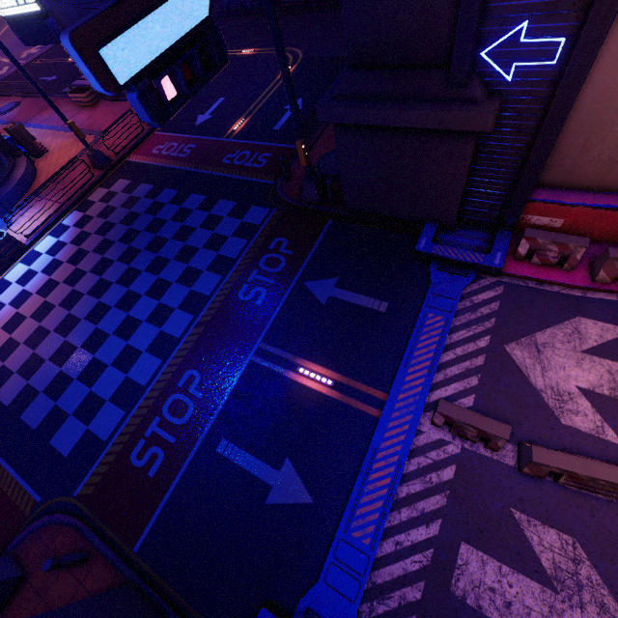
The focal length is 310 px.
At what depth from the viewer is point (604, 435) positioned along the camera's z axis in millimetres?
6789

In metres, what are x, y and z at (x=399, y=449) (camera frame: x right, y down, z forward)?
(2.17, 3.38, 7.43)

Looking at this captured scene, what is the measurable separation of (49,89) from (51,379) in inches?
1234

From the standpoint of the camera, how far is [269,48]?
2170 centimetres

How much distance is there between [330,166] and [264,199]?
316 cm

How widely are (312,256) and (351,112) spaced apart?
459 centimetres

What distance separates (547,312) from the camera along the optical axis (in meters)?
8.40

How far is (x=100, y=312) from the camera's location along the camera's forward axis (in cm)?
1205

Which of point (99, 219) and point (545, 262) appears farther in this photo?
point (99, 219)

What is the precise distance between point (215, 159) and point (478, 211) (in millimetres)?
12729

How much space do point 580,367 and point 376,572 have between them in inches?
265

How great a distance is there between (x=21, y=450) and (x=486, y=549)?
13.1 metres

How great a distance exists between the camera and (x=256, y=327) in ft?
33.3

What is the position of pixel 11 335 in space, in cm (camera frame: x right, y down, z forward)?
(-1204, 107, 1248)

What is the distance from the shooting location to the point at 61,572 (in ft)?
24.7

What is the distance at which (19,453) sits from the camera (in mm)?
9672

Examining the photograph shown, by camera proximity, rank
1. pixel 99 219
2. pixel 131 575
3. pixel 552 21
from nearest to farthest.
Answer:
1. pixel 552 21
2. pixel 131 575
3. pixel 99 219

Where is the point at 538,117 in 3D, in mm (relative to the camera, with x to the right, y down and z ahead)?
(5161, -4313, 6953)

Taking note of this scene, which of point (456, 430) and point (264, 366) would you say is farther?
point (264, 366)

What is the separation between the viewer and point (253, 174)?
14531mm

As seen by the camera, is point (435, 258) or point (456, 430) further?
point (435, 258)

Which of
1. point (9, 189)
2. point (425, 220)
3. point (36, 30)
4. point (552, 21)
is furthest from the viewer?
point (9, 189)

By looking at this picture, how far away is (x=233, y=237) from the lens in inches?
497
